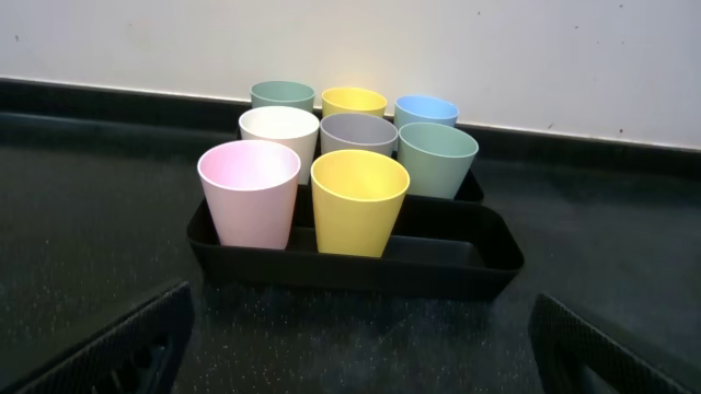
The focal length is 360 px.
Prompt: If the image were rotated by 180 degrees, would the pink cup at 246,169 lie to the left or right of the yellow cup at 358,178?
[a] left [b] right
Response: b

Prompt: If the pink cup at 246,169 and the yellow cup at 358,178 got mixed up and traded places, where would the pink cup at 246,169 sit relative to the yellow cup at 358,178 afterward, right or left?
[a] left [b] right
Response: b

